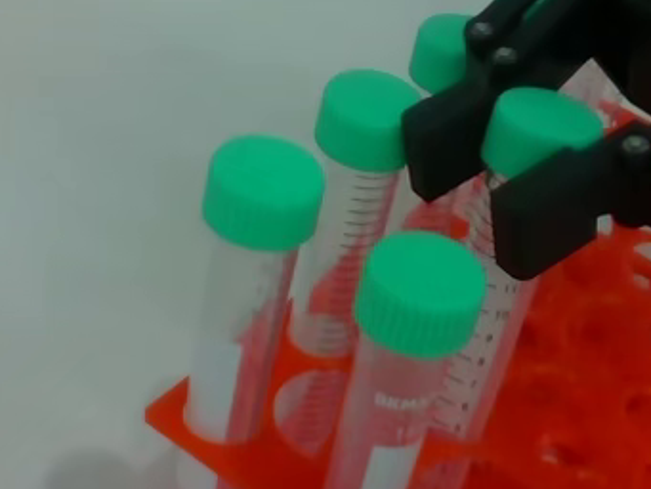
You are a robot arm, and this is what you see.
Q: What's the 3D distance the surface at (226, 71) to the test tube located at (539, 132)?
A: Estimated: 24.4 centimeters.
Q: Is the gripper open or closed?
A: At least partly open.
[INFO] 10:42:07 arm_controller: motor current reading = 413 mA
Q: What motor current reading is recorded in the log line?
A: The recorded motor current reading is 413 mA.
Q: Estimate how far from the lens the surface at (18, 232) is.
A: 34.1 centimeters, roughly.
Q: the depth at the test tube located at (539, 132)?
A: It's about 20.3 centimeters away.
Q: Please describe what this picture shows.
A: The picture shows several clear plastic tubes with green caps standing in a red rack on a pale surface, with black gripper fingers positioned around one of the caps.
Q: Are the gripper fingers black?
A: Yes, the gripper fingers are black.
